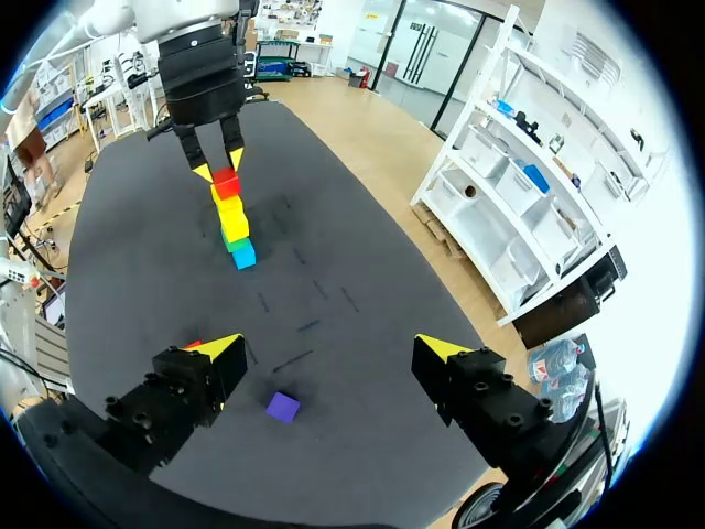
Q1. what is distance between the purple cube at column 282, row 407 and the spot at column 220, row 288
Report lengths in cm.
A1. It's about 18.6 centimetres.

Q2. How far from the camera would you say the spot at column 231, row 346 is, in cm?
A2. I'd estimate 8.9 centimetres.

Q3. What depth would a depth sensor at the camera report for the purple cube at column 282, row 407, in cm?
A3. It's 21.5 centimetres away.

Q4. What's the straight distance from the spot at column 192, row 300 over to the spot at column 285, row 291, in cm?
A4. About 14.2 centimetres apart.

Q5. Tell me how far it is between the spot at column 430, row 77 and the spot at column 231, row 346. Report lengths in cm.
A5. Around 382.2 centimetres.

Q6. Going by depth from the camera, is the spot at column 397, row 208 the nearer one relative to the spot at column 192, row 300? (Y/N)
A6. N.

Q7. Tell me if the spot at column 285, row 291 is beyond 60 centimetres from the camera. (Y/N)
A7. N.

